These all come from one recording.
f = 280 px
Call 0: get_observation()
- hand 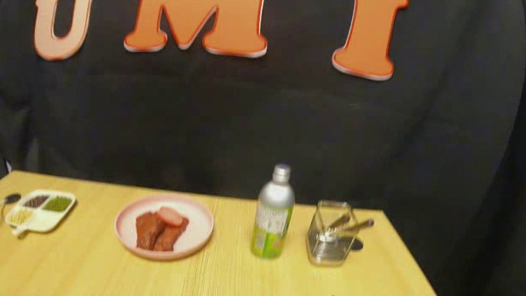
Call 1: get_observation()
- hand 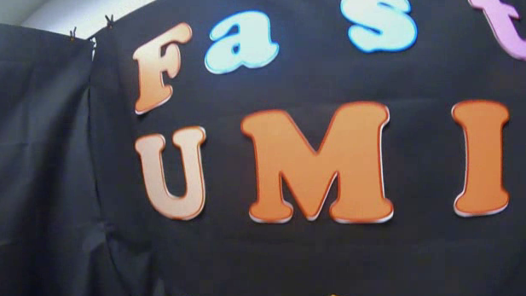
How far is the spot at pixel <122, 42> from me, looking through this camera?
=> 97.4 centimeters
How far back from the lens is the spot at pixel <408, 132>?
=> 56.6 centimeters
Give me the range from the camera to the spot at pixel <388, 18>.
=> 60.1 centimeters
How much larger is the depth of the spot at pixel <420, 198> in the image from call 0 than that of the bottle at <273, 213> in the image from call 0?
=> 26.7 centimeters
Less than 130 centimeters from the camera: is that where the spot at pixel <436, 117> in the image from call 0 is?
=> yes
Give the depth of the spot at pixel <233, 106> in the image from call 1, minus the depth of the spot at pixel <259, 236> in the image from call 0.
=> 29.5 centimeters
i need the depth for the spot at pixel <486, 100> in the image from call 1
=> 50.0 centimeters
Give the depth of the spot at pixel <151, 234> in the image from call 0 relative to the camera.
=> 45.2 centimeters
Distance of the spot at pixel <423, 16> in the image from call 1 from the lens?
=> 57.0 centimeters
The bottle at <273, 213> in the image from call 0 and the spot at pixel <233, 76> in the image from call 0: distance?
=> 38.0 centimeters
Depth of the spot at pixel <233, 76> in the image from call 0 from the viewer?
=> 63.2 centimeters
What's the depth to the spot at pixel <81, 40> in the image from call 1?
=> 98.7 centimeters
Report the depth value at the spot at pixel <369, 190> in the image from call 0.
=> 70.9 centimeters
